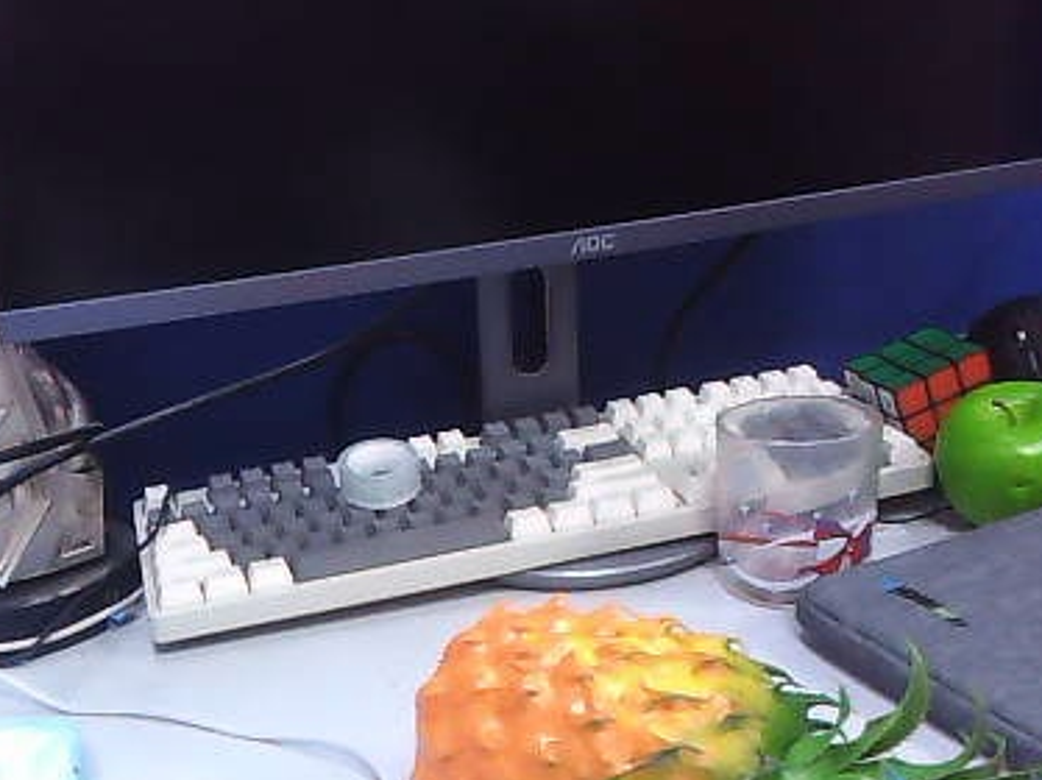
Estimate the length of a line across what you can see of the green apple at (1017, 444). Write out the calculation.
Actual size ≈ 7.3 cm
Edge pixels: (998, 381), (1036, 506)
Size in the image = sqrt((1036 - 998)^2 + (506 - 381)^2) = 131 px
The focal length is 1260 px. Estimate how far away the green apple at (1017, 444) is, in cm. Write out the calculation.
Distance from the camera = focal length * actual size / size in the image = 1260 * 7.3 / 131 = 70.2 cm
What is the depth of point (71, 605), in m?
0.681
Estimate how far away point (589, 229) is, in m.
0.663
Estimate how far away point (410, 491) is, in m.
0.712
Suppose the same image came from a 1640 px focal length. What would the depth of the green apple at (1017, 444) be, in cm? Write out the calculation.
Distance from the camera = focal length * actual size / size in the image = 1640 * 7.3 / 131 = 91.4 cm
